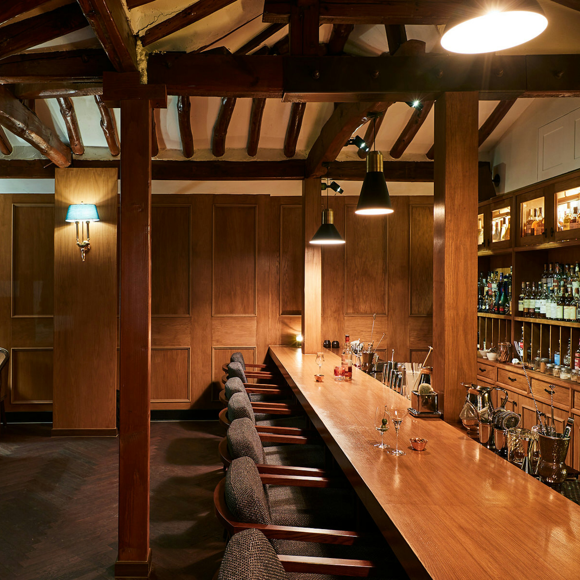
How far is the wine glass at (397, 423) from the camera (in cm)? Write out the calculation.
Edges: (397, 408), (396, 455)
True size ≈ 23.3 cm
Size in pixels = √((397 − 396)² + (455 − 408)²) = 47 px
Focal length ≈ 500 px
Depth = focal length × true size ÷ size in pixels = 500 × 23.3 ÷ 47 = 247.9 cm
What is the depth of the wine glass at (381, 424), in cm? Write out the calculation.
Edges: (384, 406), (383, 449)
True size ≈ 21.8 cm
Size in pixels = √((384 − 383)² + (449 − 406)²) = 43 px
Depth = focal length × true size ÷ size in pixels = 500 × 21.8 ÷ 43 = 253.5 cm
